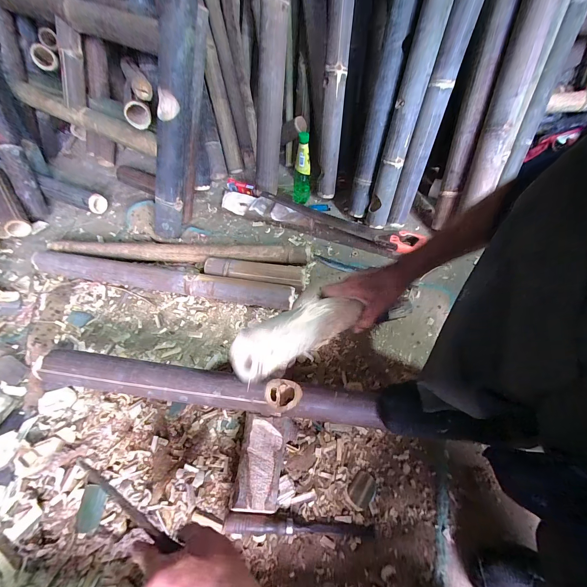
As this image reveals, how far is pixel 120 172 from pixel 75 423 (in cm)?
77.4

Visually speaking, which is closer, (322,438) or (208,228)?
(322,438)

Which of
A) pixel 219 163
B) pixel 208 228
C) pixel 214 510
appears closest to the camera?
pixel 214 510

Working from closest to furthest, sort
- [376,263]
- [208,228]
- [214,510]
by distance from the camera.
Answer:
1. [214,510]
2. [376,263]
3. [208,228]

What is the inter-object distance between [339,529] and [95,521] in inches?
15.24

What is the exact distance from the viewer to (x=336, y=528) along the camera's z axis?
0.44 metres

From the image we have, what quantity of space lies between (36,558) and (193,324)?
1.402 ft

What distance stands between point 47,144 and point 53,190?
0.27m

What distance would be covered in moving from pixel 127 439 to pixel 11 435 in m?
0.18

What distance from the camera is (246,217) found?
2.948 feet

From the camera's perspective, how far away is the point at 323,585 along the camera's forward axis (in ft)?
1.30

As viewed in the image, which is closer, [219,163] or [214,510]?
[214,510]

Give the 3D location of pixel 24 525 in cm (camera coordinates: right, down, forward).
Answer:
(-41.0, 35.5, 42.8)

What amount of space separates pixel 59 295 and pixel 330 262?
2.232 ft

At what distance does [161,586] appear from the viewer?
28.7 centimetres

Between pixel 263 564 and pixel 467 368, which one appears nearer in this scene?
pixel 467 368

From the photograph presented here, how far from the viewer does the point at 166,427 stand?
1.721 ft

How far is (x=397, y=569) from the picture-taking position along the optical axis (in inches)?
15.92

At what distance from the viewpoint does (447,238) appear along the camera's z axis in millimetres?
432

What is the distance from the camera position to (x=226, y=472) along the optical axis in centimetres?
48.4

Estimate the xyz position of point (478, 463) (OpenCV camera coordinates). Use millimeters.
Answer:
(347, 317, 501)

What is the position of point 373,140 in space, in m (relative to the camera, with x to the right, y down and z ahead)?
(0.228, -0.429, 0.774)

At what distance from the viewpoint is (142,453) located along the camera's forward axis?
49.7cm
